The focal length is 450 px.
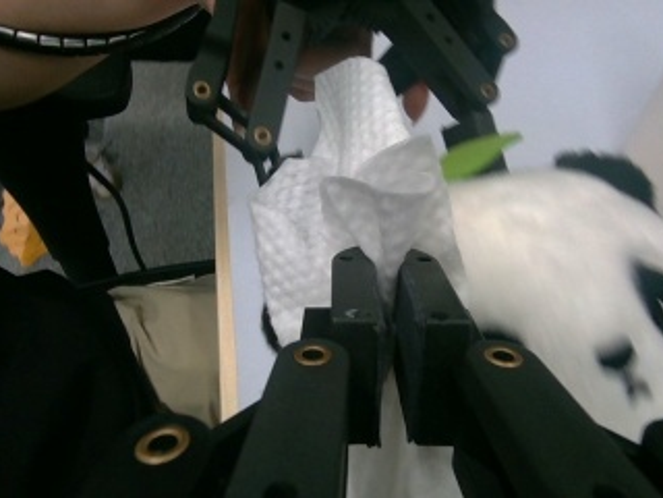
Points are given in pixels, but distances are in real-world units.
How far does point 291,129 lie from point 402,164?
27.3 cm

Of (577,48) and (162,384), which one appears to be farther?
(577,48)

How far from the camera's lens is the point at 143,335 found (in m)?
0.36

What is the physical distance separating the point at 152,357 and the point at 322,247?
0.29 m

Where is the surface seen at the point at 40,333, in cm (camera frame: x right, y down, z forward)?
(-20.6, 5.9, 31.9)

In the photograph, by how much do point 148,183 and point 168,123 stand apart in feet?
0.77

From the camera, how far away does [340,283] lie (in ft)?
0.29

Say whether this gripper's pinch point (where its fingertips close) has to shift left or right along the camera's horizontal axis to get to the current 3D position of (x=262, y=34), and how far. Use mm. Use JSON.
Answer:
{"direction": "left", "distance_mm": 34}

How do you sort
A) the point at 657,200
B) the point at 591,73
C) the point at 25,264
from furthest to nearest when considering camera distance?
the point at 25,264 → the point at 591,73 → the point at 657,200

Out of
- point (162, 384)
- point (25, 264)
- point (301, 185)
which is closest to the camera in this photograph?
point (301, 185)

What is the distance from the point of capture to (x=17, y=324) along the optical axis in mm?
316

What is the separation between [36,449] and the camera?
270 mm

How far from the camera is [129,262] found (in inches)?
42.88

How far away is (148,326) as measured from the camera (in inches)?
14.62

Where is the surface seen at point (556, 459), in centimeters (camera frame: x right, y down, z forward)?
(2.4, 2.3, 4.8)

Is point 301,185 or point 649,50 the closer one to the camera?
point 301,185

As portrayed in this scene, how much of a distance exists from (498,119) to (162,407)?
0.35m

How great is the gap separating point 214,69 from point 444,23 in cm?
8.6

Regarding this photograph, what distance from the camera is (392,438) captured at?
87 mm

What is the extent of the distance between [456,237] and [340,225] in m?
0.03

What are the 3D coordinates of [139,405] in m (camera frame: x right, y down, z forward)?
(-0.141, 0.115, 0.330)

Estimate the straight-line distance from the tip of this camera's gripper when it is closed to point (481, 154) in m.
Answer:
0.08

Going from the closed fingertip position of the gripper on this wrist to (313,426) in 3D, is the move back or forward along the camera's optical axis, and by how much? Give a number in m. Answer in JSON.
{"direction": "back", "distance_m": 0.058}

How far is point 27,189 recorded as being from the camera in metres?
0.43

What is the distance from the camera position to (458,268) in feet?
0.35

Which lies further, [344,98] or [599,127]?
[599,127]

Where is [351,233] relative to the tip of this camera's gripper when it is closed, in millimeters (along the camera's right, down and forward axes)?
(-5, -10, -4)
